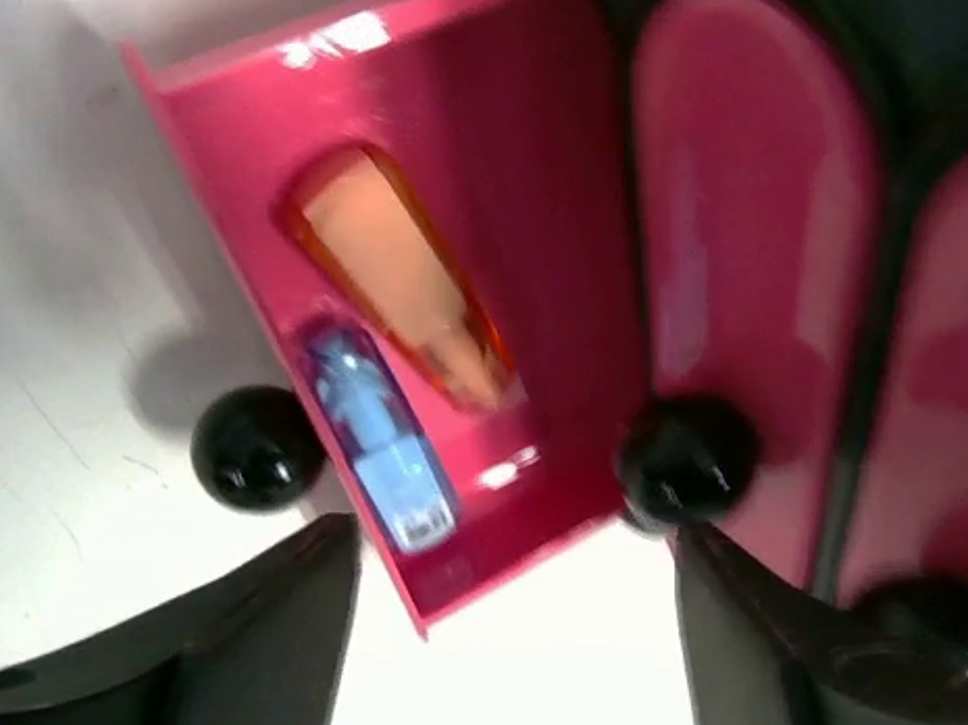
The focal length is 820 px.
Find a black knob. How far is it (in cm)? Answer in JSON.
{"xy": [259, 455], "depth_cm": 18.0}
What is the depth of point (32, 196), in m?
0.158
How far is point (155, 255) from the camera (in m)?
0.179
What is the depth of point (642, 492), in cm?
17.0
